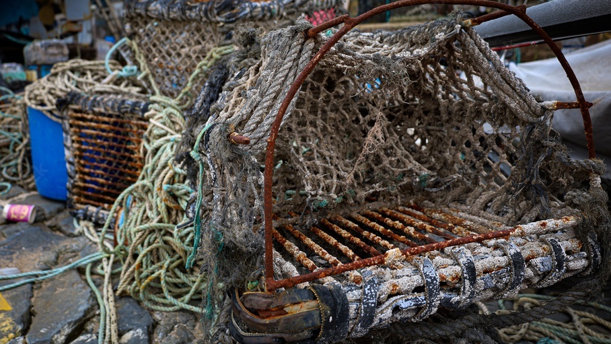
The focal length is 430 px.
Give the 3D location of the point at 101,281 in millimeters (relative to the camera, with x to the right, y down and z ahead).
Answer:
(-1289, 690, 2661)

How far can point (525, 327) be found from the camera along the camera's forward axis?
2406 millimetres

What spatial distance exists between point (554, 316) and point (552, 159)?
49.5 inches

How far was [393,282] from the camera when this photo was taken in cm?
140

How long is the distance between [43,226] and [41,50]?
2.20m

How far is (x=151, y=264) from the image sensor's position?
2.64 meters

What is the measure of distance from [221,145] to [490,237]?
1.06m

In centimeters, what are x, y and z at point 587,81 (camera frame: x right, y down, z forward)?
(192, -61, 296)

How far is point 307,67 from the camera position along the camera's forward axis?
1.29 m

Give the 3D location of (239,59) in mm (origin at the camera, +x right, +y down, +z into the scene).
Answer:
(-300, -512, 1937)

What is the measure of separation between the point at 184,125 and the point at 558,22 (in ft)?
7.23

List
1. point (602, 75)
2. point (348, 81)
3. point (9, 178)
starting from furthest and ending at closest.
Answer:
point (9, 178) > point (602, 75) > point (348, 81)

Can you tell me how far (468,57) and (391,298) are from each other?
112cm

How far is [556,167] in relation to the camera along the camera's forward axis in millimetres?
1870

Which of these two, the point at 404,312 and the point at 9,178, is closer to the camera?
the point at 404,312

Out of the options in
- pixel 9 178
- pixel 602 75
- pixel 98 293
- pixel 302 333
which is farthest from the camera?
pixel 9 178

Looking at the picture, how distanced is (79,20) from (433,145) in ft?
19.0

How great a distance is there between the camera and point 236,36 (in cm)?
191

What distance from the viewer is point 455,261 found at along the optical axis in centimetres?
153

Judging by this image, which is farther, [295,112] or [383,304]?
[295,112]

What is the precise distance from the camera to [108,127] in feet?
10.2

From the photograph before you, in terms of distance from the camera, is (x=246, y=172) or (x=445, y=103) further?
(x=445, y=103)

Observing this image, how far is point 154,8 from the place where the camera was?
3.18 metres
